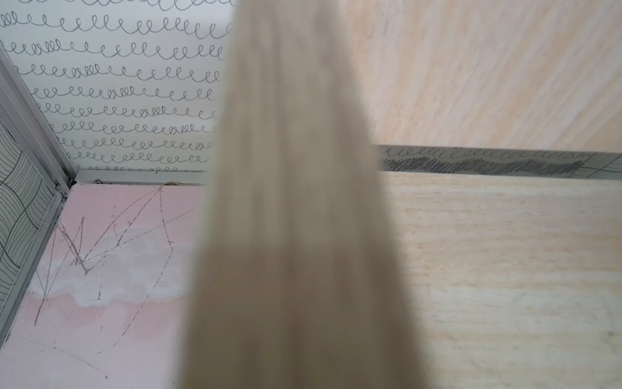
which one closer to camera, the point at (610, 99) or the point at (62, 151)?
The point at (610, 99) is in front.
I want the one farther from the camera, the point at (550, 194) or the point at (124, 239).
Farther: the point at (124, 239)
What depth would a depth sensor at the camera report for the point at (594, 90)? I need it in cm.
13.2 centimeters.
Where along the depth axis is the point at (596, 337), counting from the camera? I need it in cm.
Roughly 14.0 centimeters.
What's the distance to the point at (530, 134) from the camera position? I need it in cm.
About 14.7 centimeters from the camera.
